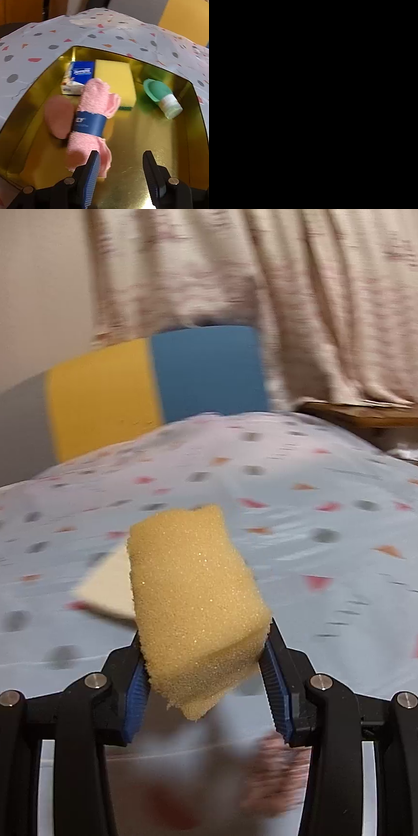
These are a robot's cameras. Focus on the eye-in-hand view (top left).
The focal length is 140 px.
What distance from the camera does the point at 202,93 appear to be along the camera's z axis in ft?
1.132

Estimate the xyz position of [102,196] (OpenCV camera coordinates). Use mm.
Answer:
(-6, 114, 149)

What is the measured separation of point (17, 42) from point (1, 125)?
0.328 m

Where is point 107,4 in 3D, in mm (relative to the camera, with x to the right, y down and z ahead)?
(-6, -778, 884)

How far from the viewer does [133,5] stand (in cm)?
78.3

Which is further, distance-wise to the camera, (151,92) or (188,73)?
(188,73)

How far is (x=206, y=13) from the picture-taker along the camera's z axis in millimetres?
622

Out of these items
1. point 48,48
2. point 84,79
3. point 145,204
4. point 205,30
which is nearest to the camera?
point 145,204

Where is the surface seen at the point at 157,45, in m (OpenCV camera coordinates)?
(0.202, -0.240, 0.499)

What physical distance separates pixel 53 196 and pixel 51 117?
0.125 m

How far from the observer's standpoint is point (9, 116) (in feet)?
0.479

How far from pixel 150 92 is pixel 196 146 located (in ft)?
0.424

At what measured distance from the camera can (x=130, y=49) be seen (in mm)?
412

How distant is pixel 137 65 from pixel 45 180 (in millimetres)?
267

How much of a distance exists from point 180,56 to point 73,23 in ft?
1.563

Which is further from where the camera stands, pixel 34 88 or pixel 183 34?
pixel 183 34

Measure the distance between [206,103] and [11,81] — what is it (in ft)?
1.622

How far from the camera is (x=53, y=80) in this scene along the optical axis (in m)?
0.249

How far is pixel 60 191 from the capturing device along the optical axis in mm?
66

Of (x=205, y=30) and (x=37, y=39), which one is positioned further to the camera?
(x=205, y=30)

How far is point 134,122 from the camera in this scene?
231mm

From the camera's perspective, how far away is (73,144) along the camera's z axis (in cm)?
15.6

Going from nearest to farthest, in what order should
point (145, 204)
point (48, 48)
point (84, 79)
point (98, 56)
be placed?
point (145, 204) → point (84, 79) → point (98, 56) → point (48, 48)
